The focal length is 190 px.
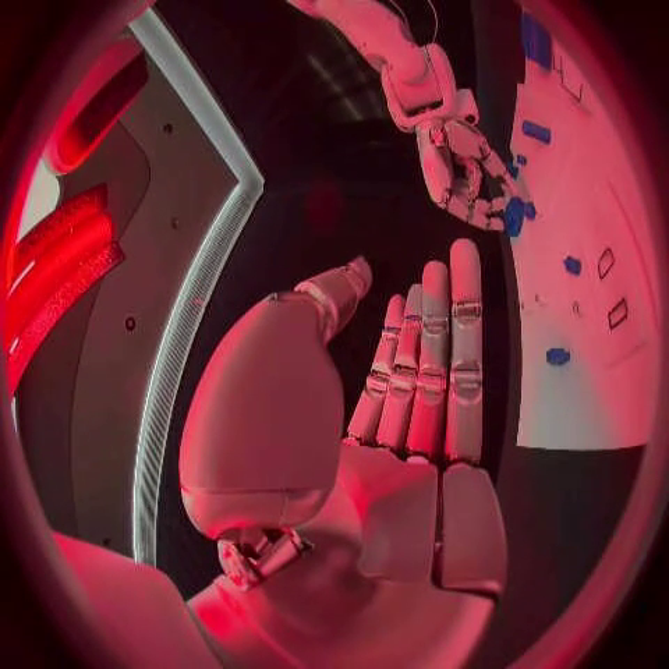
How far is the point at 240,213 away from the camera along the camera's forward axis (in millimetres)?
1083

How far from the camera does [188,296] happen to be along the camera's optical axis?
878 mm

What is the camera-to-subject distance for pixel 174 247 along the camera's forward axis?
76.3 cm

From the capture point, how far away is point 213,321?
925 millimetres

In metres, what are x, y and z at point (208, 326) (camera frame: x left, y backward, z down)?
(0.748, -0.928, -0.040)

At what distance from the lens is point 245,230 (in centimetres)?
109.1

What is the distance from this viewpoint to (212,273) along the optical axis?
3.215 ft

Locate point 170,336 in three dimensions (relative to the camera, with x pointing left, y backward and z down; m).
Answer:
(0.942, -0.808, 0.004)

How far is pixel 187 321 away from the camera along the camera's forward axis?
0.879 m

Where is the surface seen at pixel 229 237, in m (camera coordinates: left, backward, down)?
(0.713, -1.041, -0.510)

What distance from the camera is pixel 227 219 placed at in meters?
1.017

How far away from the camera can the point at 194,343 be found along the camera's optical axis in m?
0.929

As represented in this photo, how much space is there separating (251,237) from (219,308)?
15.92 inches
